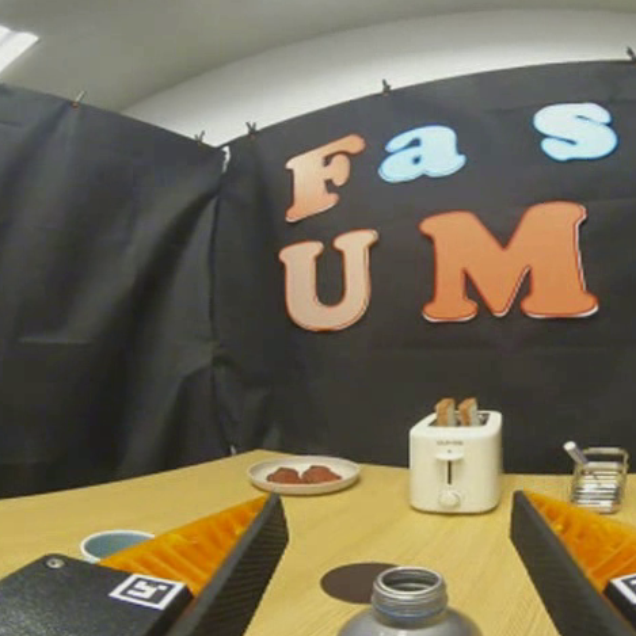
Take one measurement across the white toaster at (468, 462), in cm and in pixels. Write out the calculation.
True size ~ 12.7 cm
Opposite edges: (410, 462), (501, 462)
Size in the image = 501 - 410 = 91 px
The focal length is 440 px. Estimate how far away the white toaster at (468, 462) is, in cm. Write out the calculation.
Depth = focal length * true size / size in the image = 440 * 12.7 / 91 = 61.4 cm
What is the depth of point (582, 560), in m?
0.092
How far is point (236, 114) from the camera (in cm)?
165.9
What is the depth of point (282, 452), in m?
1.134
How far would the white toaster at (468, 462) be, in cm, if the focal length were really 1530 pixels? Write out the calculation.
Depth = focal length * true size / size in the image = 1530 * 12.7 / 91 = 213.5 cm
